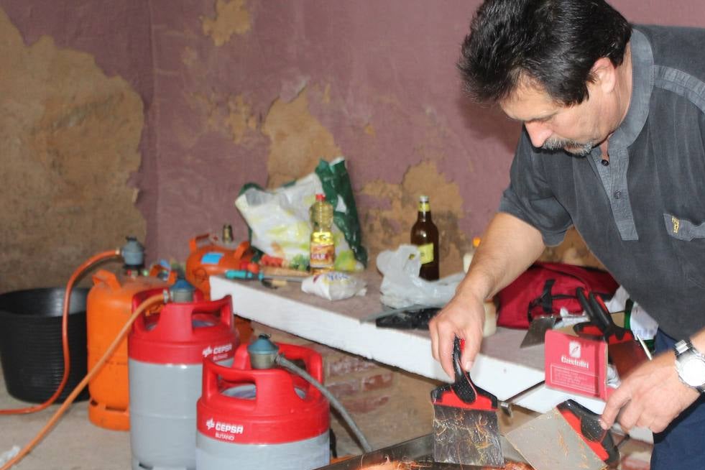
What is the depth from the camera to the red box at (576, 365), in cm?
329.5
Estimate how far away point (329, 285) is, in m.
4.480
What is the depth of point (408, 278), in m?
4.277
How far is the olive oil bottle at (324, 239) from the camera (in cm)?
473.8
